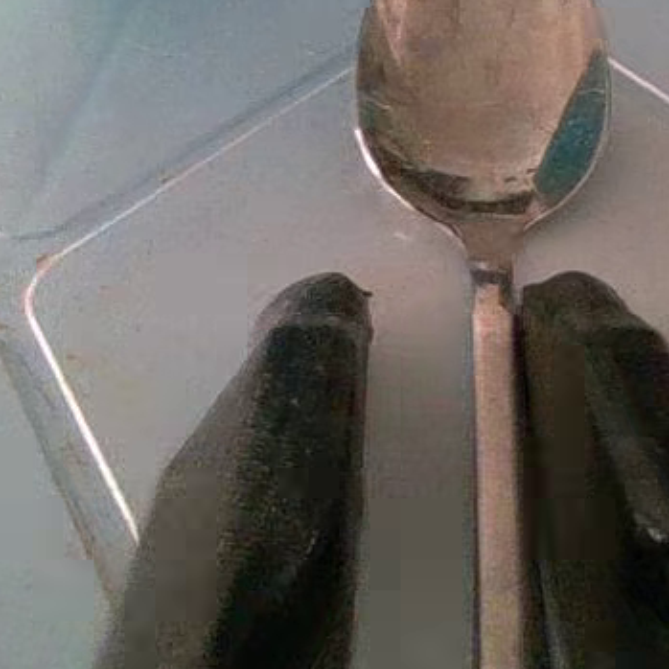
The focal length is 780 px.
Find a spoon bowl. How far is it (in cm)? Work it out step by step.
Location: (480, 35)
Edges: (360, 69), (604, 44)
Apparent size = sqrt((604 - 360)**2 + (69 - 44)**2) = 245 px
True size ~ 4.1 cm
Distance = focal length * true size / apparent size = 780 * 4.1 / 245 = 13.1 cm
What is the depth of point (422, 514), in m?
0.087
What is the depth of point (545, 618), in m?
0.083
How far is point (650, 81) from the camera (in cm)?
13.4
